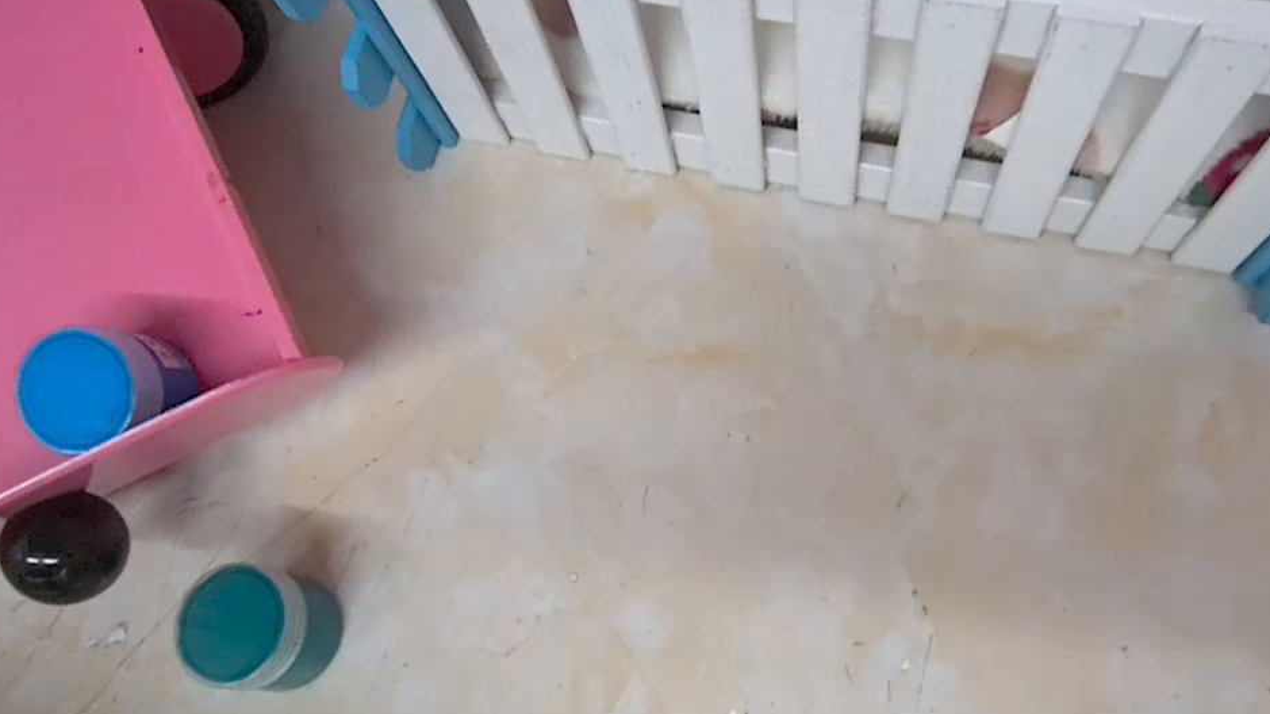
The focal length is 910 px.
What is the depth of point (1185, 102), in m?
0.229
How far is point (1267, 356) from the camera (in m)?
0.293
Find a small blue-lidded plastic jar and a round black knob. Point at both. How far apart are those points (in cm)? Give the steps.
Small blue-lidded plastic jar: at (99, 382), depth ≈ 25.0 cm
Round black knob: at (62, 551), depth ≈ 25.5 cm
Difference in the image plane ≈ 4.6 cm
Depth difference = 25.5 − 25.0 = 0.5 cm
Distance = √(difference in the image plane² + depth difference²) = √(4.6² + 0.5²) = 4.6 cm
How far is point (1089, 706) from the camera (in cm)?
26.9
